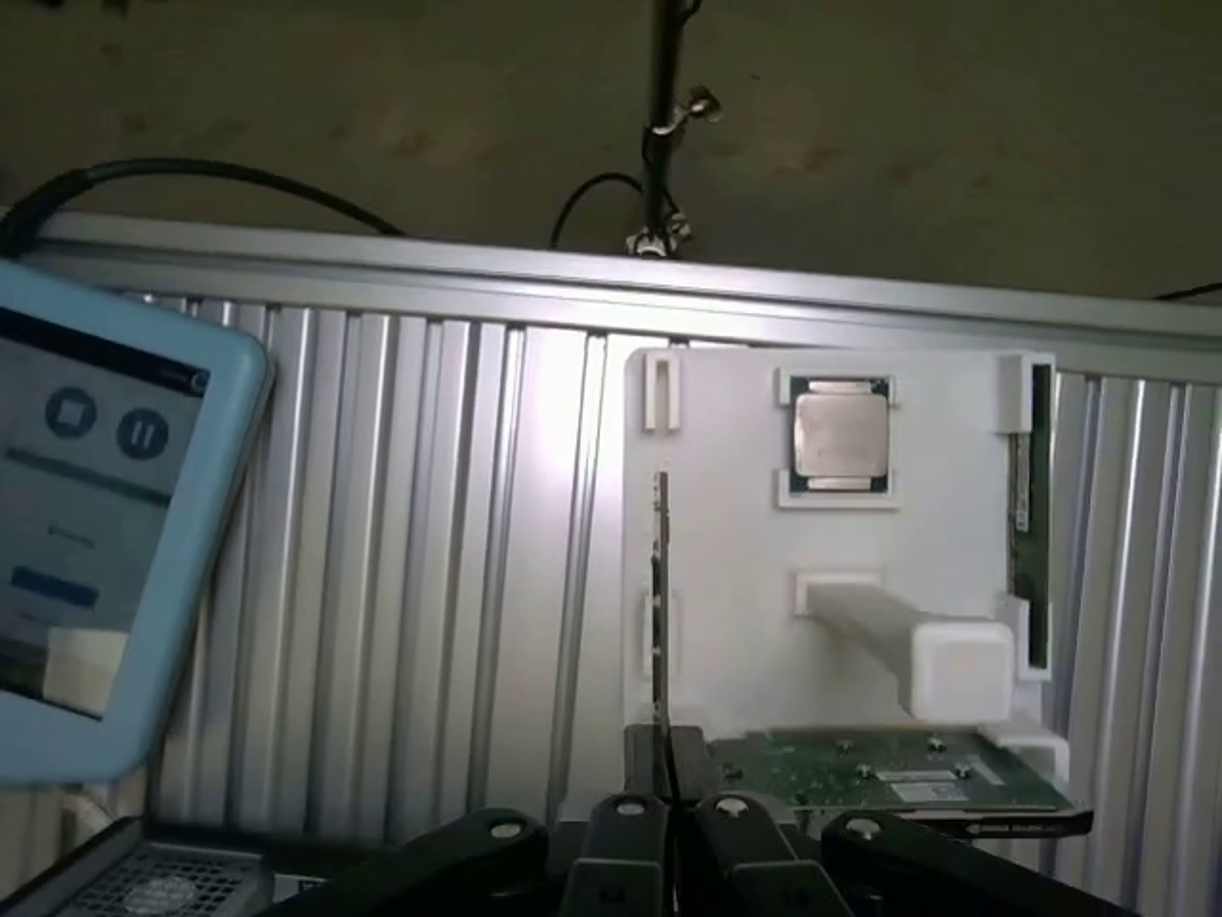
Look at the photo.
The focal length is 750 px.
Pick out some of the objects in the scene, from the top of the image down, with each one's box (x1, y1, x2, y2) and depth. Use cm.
light blue tablet: [0, 262, 271, 785]; 33.8 cm
white plastic fixture: [622, 348, 1067, 770]; 35.4 cm
silver CPU processor: [790, 378, 890, 493]; 34.2 cm
green circuit board: [708, 728, 1073, 812]; 30.3 cm

